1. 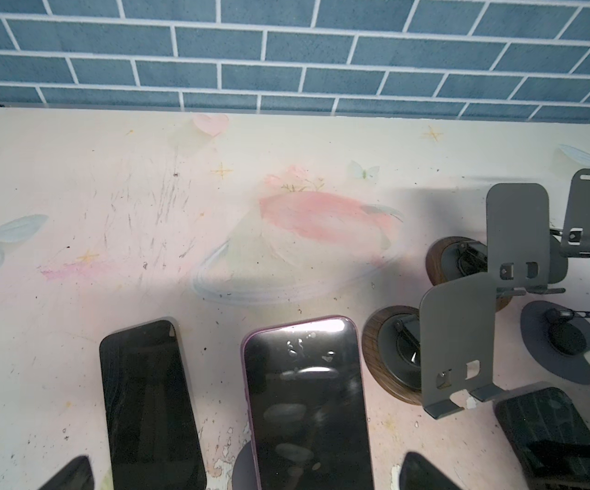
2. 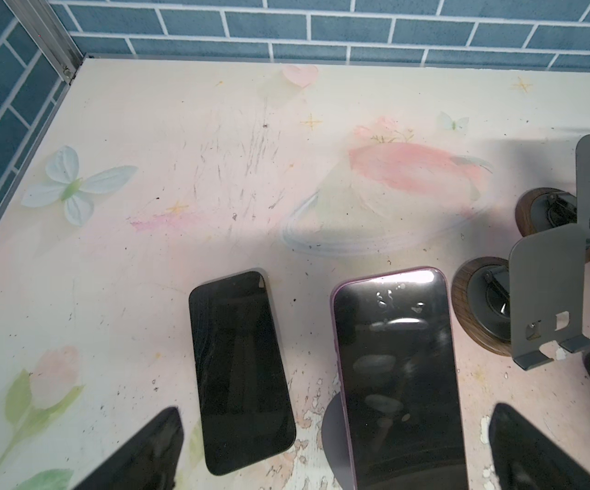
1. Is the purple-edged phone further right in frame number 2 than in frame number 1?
yes
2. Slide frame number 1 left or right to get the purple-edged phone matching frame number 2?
right
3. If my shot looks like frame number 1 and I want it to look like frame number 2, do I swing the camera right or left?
left
